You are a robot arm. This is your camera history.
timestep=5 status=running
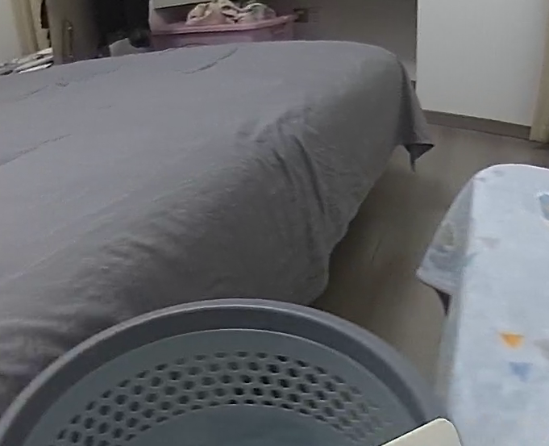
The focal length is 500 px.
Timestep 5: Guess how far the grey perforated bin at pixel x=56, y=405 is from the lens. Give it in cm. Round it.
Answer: I'd estimate 28 cm.
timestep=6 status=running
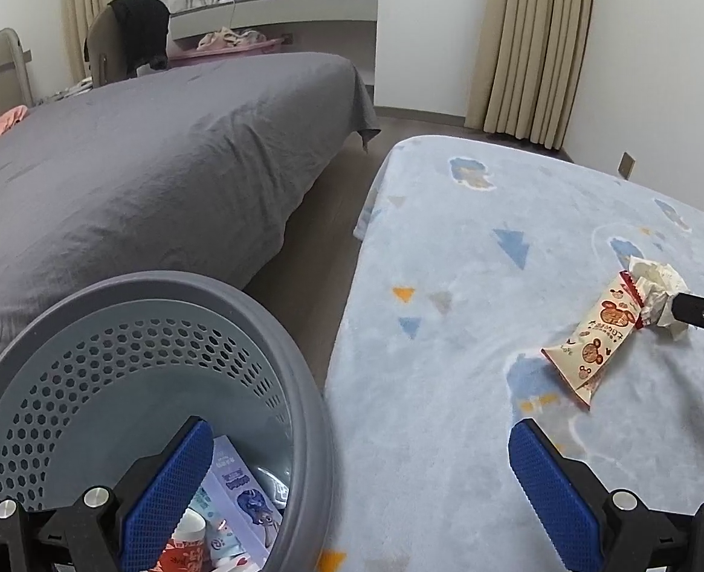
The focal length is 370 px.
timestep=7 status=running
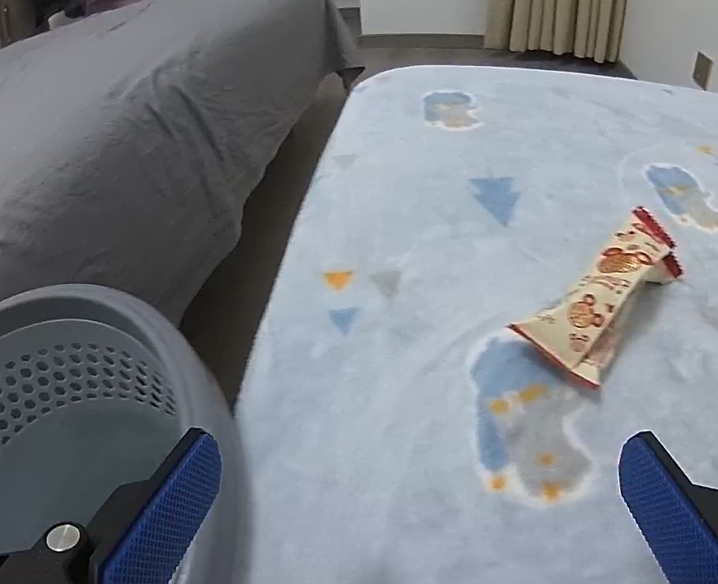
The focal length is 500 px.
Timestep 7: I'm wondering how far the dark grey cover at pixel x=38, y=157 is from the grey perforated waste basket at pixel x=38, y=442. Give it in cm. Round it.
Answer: Best guess: 28 cm.
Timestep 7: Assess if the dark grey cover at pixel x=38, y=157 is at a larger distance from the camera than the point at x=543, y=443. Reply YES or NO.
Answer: YES.
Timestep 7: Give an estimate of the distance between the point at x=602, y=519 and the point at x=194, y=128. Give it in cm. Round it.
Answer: Roughly 64 cm in a straight line.
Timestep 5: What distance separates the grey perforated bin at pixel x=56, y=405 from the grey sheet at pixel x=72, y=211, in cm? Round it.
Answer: It's about 24 cm.
